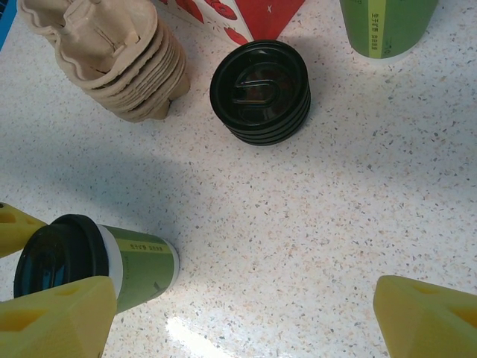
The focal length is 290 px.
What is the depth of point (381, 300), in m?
0.089
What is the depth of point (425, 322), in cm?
6.8
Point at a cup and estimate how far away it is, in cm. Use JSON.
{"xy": [384, 29], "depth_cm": 22.3}
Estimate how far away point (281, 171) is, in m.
0.292
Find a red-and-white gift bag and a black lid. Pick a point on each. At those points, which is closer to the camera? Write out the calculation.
Red-and-white gift bag: at (241, 22), depth ≈ 28.2 cm
Black lid: at (65, 253), depth ≈ 19.7 cm
Compare the depths: 19.7 < 28.2
Closer to the camera: black lid
